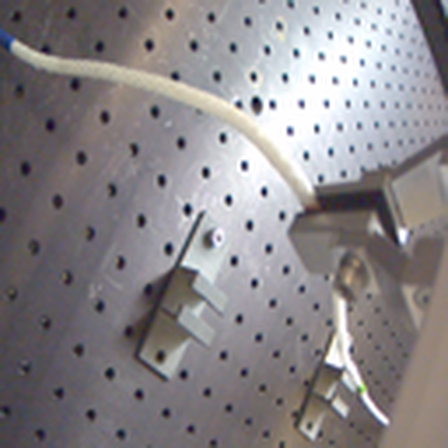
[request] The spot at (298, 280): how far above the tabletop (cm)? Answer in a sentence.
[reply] It's 0.0 cm up.
